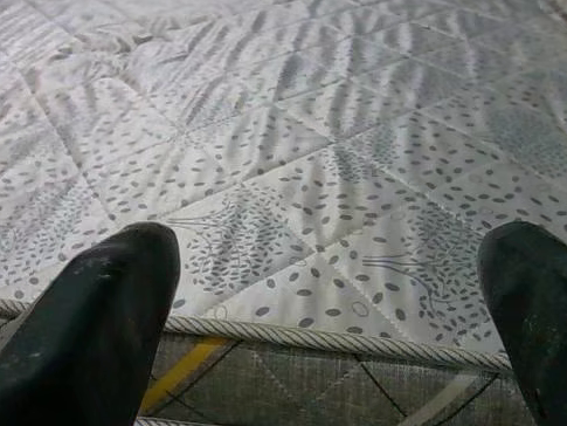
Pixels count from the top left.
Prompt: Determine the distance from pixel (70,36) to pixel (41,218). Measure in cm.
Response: approx. 43.8cm

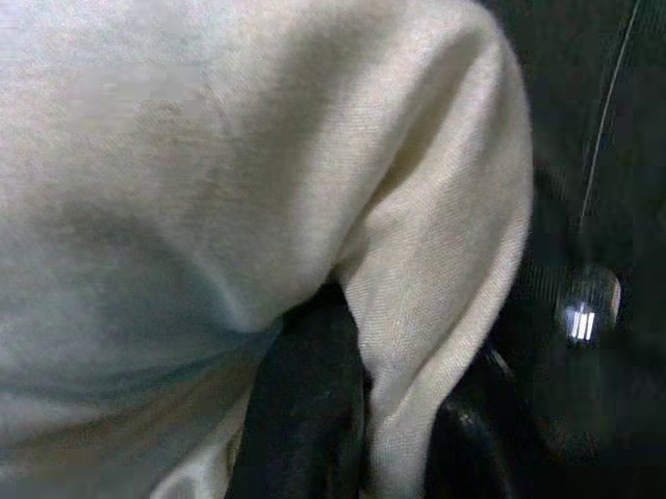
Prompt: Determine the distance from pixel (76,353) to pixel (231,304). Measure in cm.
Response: approx. 2.3cm

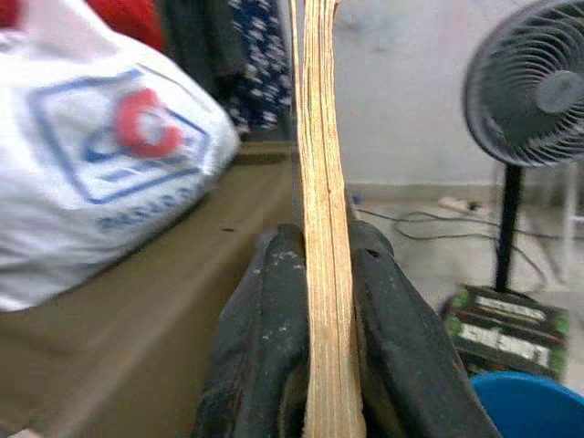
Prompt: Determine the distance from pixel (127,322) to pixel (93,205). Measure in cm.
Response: approx. 11.4cm

